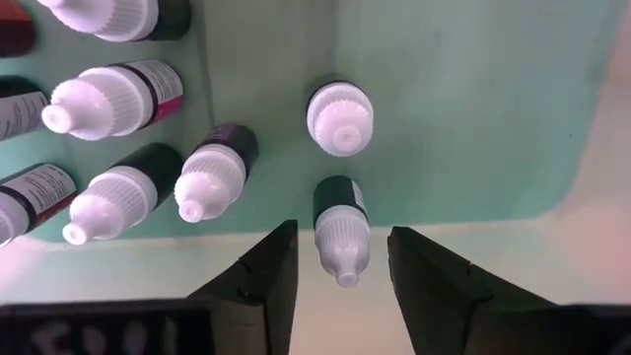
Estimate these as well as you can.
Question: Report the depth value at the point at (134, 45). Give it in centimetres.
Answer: Looks like 10.6 cm.

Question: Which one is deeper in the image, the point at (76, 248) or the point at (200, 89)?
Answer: The point at (76, 248) is more distant.

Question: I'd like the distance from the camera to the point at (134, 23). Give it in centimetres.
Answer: Close to 7.4 cm.

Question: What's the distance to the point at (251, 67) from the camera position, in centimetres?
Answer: The camera is 11.0 cm from the point at (251, 67).

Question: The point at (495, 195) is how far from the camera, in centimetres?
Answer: The point at (495, 195) sits about 13.2 cm away.

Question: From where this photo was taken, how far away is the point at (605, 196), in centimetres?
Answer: That's 13.3 cm.

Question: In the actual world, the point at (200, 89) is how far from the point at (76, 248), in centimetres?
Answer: It's about 9.3 cm.

